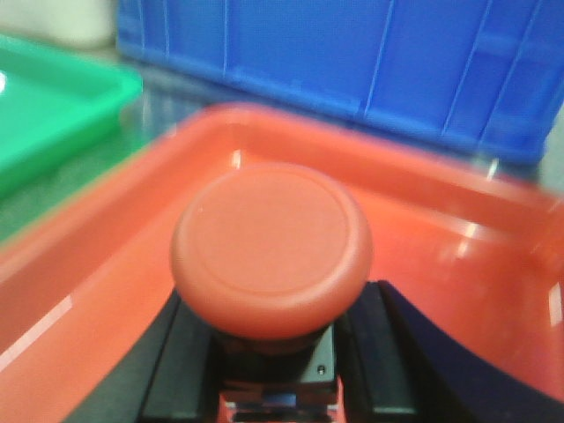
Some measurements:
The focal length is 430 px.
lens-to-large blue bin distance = 31.7cm
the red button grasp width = 3.6cm
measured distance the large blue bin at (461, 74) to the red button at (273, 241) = 28.9cm
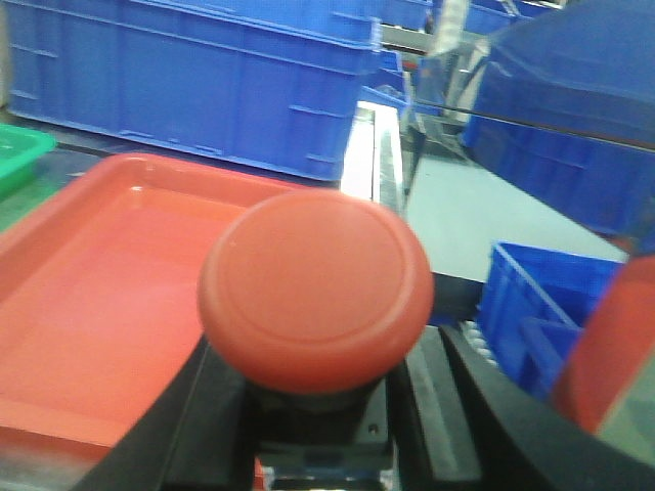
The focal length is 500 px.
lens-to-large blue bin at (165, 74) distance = 56.8cm
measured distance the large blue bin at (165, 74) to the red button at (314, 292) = 55.1cm
